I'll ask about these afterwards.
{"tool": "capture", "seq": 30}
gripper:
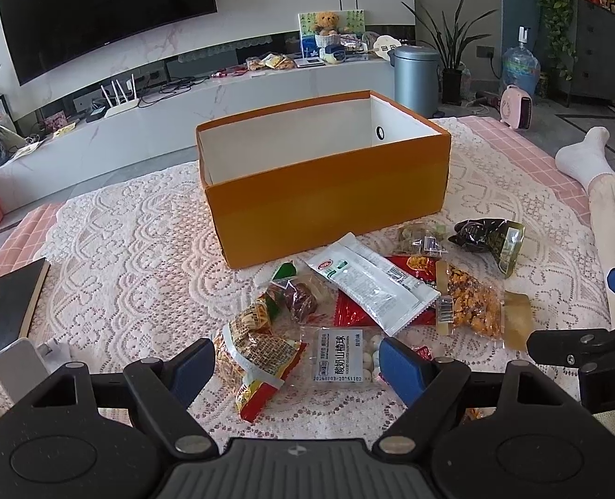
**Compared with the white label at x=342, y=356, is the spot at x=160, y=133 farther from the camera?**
Yes

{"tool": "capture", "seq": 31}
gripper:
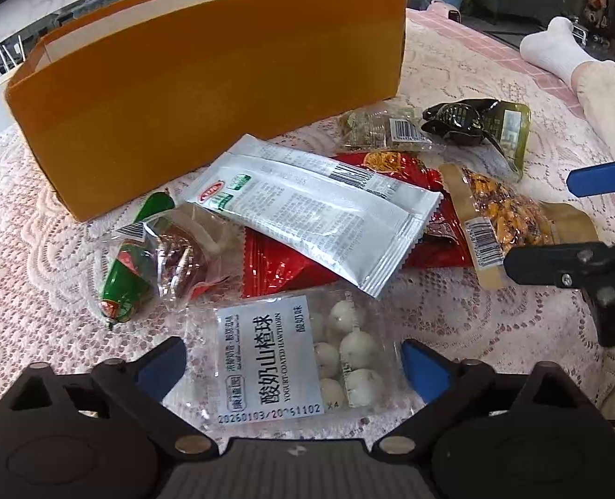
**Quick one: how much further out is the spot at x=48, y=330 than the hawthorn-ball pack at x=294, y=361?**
~0.026m

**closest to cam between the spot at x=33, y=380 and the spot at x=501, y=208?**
The spot at x=33, y=380

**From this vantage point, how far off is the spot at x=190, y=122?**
~0.208m

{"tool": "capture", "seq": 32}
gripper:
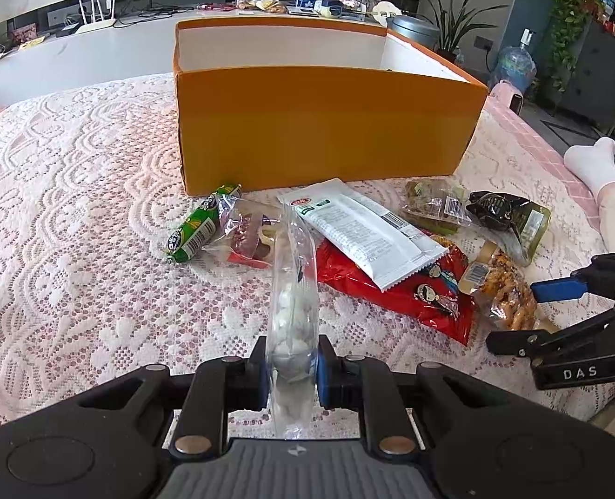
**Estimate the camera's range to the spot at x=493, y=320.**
~0.233m

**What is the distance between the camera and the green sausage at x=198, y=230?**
~0.237m

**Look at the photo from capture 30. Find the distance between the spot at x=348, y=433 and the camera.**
~0.248m

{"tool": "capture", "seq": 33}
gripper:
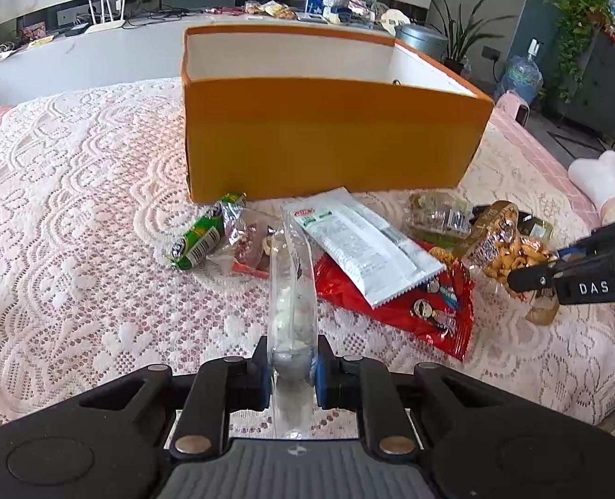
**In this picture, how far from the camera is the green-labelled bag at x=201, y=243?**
~0.240m

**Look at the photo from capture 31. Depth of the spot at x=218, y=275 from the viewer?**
~0.163m

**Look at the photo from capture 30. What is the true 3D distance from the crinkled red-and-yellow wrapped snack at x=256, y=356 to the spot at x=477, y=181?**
~0.444m

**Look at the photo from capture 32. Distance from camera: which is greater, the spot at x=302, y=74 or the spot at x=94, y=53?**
The spot at x=94, y=53

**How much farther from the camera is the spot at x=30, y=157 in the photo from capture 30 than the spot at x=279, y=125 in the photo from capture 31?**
1.150m

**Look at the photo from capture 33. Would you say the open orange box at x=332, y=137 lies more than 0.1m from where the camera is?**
Yes

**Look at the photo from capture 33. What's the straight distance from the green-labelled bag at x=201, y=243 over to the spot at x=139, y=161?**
~0.158m

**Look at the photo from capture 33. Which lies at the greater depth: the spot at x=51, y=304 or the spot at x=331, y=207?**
The spot at x=331, y=207

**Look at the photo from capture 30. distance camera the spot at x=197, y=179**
~0.584m

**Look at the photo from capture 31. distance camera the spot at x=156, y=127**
~0.195m

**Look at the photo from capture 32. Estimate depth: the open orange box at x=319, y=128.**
~0.272m

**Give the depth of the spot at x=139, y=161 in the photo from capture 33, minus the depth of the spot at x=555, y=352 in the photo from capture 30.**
0.193m

